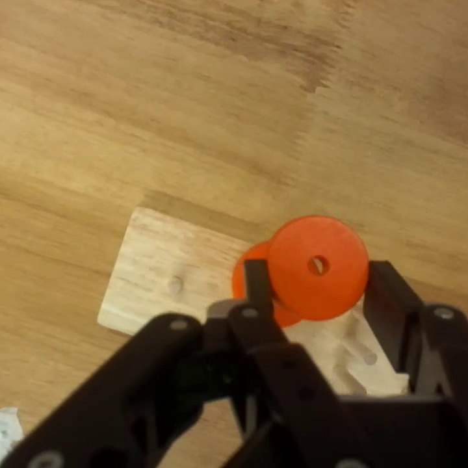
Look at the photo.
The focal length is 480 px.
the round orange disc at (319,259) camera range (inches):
6.5
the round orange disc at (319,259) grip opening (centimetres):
3.3
